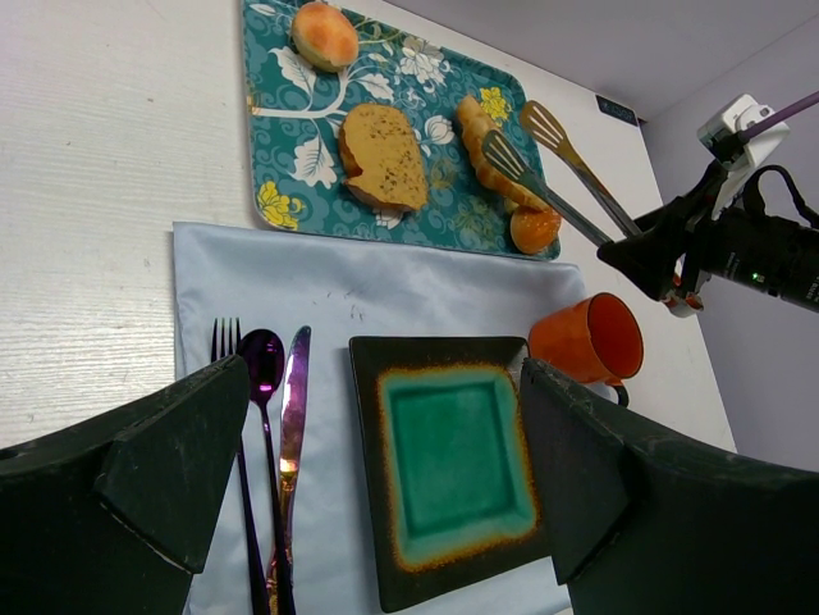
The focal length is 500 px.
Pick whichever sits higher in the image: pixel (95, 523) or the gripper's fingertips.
the gripper's fingertips
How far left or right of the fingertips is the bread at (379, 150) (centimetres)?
1.7 cm to the left
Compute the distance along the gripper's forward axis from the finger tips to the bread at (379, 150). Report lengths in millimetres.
340 mm
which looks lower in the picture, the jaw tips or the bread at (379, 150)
the jaw tips
